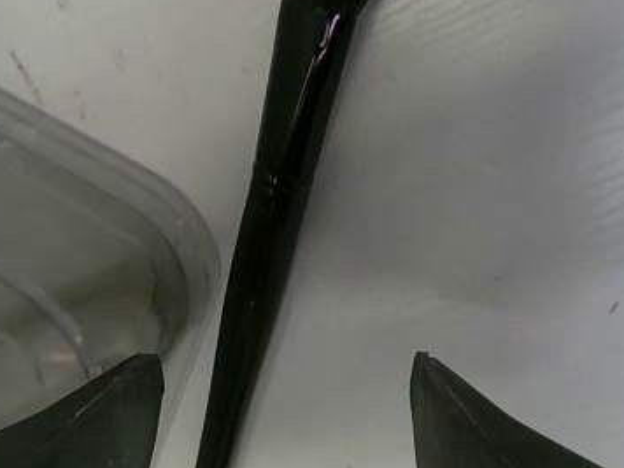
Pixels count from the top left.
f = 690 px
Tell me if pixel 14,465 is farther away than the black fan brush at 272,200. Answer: no
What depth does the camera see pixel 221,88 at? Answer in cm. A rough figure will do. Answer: 16cm
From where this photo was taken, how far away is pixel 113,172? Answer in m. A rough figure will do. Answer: 0.18m
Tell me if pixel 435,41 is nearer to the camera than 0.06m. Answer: no
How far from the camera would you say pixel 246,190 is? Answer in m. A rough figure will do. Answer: 0.17m
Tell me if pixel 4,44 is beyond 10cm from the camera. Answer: yes
